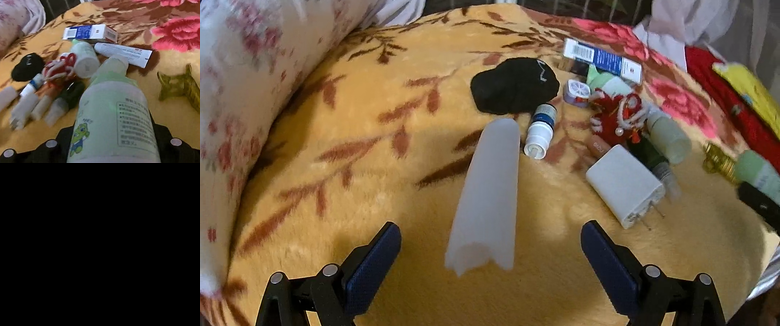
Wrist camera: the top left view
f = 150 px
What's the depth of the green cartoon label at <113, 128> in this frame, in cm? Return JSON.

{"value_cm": 6.4}

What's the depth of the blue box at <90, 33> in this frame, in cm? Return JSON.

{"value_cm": 29.1}

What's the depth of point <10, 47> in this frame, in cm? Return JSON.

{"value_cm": 57.2}

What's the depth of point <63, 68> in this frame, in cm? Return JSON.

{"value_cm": 24.0}

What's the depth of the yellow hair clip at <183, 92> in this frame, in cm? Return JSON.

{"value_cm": 15.8}

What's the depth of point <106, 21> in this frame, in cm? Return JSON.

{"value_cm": 43.7}

